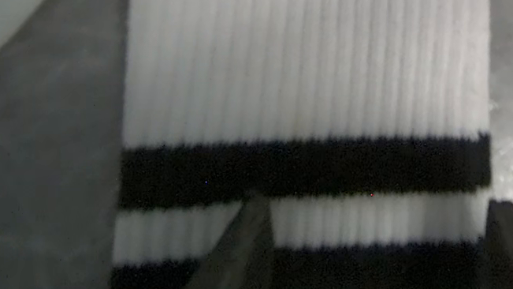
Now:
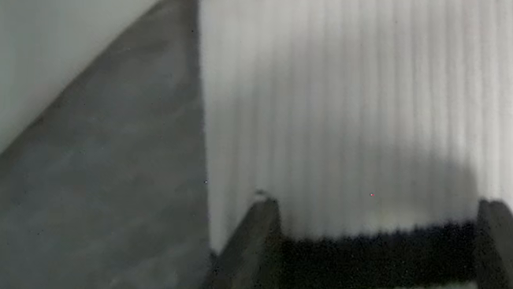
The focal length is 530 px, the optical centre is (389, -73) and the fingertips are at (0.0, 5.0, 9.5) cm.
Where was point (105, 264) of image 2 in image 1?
[106, 172]
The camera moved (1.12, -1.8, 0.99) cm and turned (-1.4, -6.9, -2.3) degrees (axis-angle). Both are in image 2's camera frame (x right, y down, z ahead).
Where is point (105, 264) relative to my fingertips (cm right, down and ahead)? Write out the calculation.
Same point in image 1: (106, 172)
Lens distortion: small
Corrected for the turn = (106, 172) rotated by (1.4, 6.9, 2.3) degrees = (177, 134)
Shift in y = 134 - 264 = -130 px
Pixels from centre = 134 - (-73) = 207 px
Depth = (focal length · move down - pixels from centre · move ahead) / shift = (530 · (-1.8) - 207 · 0.99) / (-130) = (-954 - 204.93) / (-130) = -1158.93 / (-130) = 8.9 cm
Right of the camera ≈ -4.8 cm
Down from the camera ≈ 5.3 cm
Offset = (right, down, depth) - fingertips = (-4.8, 5.3, 8.9) - (0.0, 5.0, 9.5) = (-4.8, 0.3, -0.6) cm
Between the fingers? maybe
